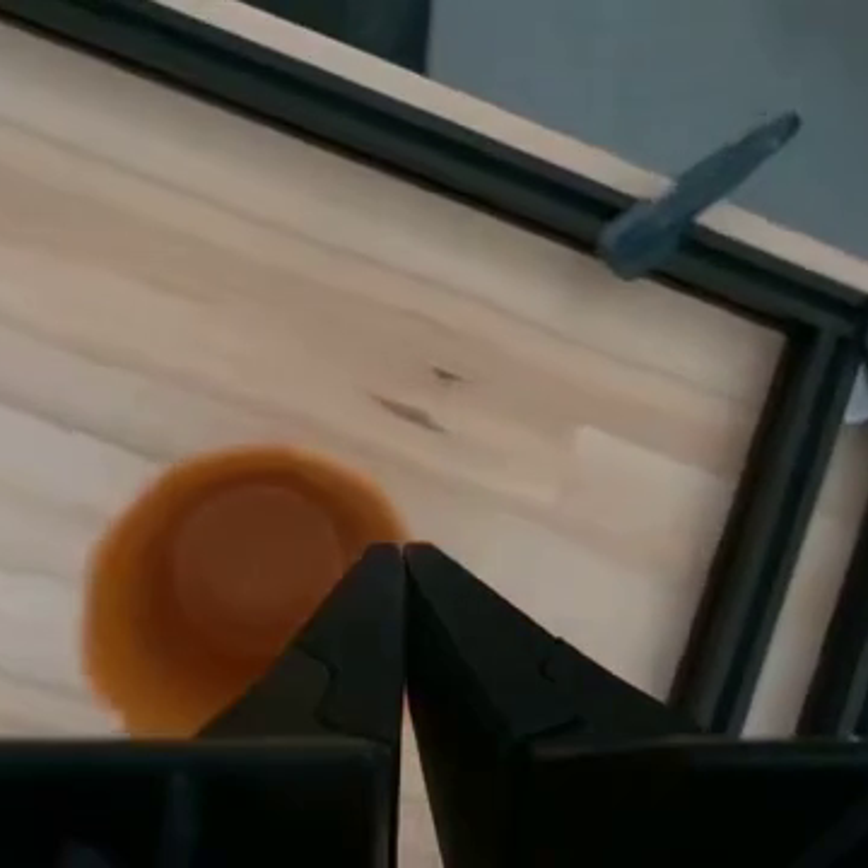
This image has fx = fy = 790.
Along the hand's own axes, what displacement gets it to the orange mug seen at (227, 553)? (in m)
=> 0.050 to the left, 0.083 down, 0.157 forward
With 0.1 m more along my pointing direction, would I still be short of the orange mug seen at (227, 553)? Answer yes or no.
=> yes
